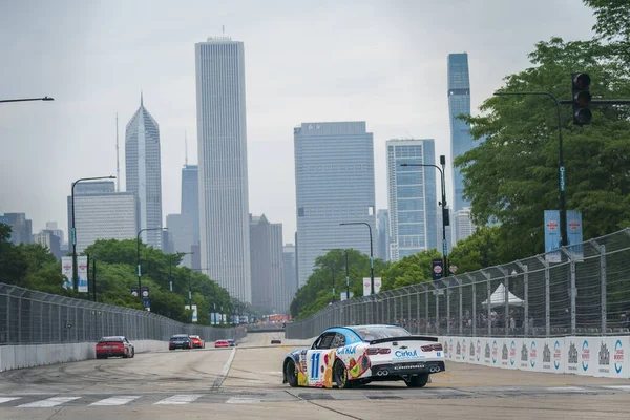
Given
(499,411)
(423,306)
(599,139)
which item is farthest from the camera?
(599,139)

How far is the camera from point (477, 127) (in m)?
69.5

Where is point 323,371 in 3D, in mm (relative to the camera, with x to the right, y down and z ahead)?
(174, 3148, 23328)

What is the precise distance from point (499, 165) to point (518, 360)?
3320 cm

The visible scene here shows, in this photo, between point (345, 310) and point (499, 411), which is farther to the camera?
point (345, 310)

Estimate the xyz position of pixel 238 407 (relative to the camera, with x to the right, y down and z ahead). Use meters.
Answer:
(-1.12, 2.90, 17.50)

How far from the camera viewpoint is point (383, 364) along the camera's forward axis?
21.8 m

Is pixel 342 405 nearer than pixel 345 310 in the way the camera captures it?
Yes

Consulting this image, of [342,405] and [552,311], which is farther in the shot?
[552,311]

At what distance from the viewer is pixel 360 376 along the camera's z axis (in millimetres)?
21984

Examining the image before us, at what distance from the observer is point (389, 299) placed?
52156mm

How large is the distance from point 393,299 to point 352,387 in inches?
1100

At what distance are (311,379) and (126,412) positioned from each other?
7.15 metres

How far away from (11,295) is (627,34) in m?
36.8

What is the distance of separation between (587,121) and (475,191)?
43685mm

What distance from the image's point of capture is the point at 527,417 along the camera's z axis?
47.6 feet

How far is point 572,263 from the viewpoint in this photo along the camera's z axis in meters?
26.5

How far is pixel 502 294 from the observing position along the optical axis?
33.0 m

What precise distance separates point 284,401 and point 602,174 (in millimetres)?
42497

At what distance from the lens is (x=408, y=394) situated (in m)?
20.2

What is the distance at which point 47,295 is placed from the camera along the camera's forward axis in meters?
46.9

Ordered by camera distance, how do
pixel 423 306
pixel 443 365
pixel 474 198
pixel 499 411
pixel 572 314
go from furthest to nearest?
pixel 474 198
pixel 423 306
pixel 572 314
pixel 443 365
pixel 499 411

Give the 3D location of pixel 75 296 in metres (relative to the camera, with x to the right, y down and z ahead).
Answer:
(-15.19, 5.48, 75.62)
